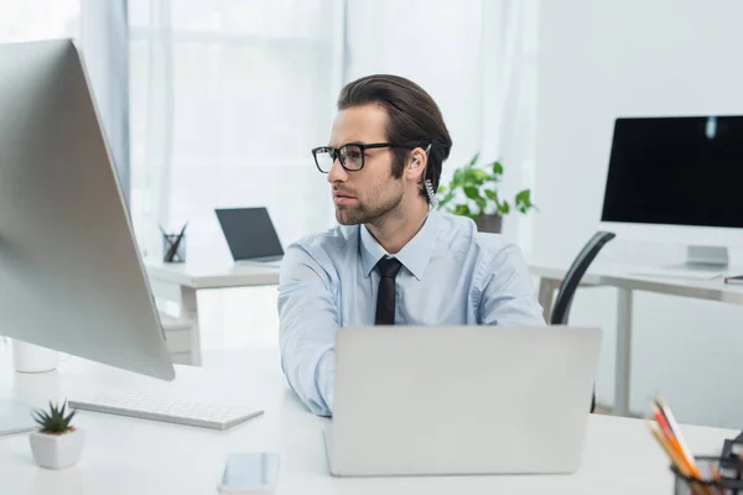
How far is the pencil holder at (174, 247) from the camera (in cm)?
507.1
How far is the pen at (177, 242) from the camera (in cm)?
505.2
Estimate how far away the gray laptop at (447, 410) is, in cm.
212.3
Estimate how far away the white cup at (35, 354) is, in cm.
279.8
